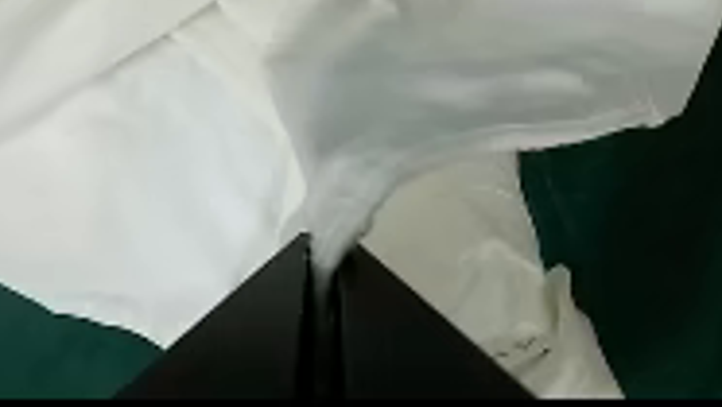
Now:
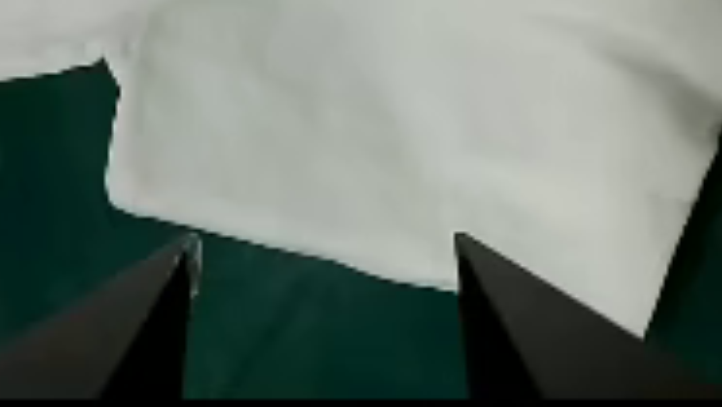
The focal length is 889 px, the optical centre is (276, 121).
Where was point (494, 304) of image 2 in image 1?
on the gripper
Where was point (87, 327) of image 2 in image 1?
on the gripper
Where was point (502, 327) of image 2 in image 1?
on the gripper
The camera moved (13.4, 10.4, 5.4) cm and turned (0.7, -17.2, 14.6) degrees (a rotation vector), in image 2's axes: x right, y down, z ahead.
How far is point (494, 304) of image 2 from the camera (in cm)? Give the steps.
In image 1: it moves with the camera, so can't triangulate
Estimated depth: about 13.6 cm
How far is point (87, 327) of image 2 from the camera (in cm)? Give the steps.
In image 1: it moves with the camera, so can't triangulate
Estimated depth: about 12.4 cm
